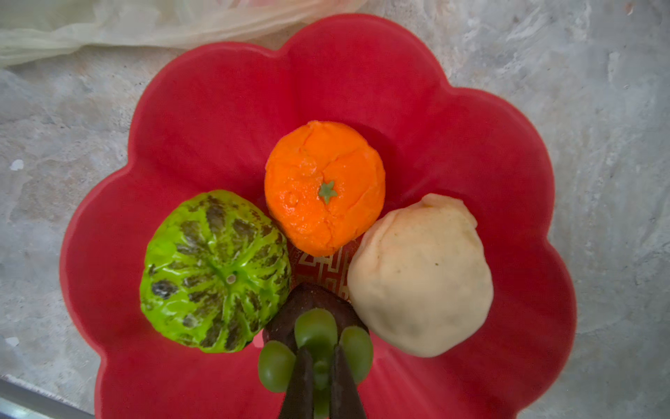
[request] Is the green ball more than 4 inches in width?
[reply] No
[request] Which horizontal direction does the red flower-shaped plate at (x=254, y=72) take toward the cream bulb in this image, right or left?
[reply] right
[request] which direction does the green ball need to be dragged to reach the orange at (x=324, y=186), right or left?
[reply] right
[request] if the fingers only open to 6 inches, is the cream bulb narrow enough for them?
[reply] Yes
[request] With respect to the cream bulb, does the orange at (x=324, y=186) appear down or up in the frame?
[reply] up
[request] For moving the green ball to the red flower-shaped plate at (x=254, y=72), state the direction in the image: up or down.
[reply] up
